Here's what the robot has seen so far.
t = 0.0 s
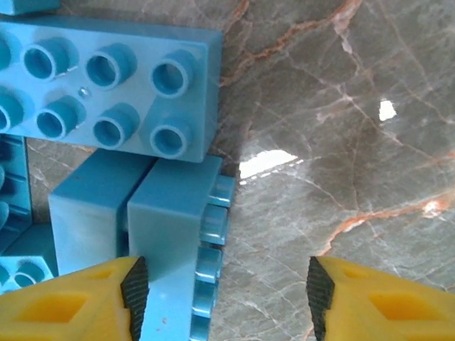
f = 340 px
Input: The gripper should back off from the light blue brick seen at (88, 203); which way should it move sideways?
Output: right
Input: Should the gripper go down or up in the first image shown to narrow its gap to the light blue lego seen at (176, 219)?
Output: up
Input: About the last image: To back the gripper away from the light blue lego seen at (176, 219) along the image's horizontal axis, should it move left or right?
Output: right
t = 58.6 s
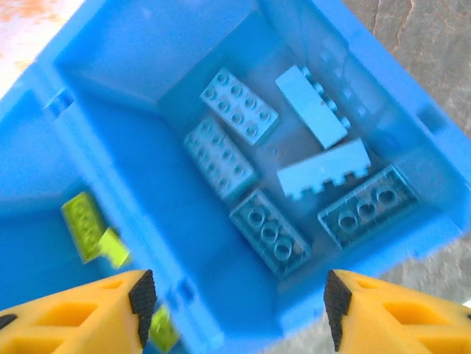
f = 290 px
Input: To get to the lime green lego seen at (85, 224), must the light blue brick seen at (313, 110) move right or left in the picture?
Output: left
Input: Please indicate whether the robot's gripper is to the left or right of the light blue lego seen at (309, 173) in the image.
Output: left
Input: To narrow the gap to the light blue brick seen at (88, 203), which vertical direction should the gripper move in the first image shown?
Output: up
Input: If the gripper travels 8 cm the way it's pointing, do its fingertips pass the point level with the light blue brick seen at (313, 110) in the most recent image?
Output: No
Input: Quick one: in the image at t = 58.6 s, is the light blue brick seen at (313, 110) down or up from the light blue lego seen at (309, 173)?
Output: up
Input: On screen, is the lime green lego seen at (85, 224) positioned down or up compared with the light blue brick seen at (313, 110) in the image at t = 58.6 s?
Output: down
